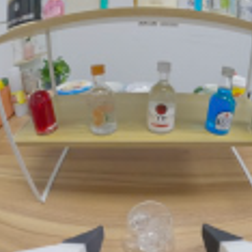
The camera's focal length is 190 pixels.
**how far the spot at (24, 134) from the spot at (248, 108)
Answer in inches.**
~17.3 in.

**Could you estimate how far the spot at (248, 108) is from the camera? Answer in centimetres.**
~34.0 cm.

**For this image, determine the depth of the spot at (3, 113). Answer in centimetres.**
~24.4 cm.

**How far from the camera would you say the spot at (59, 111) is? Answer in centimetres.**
~36.2 cm.

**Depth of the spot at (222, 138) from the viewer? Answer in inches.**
~9.7 in.

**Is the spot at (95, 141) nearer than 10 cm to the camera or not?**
No.

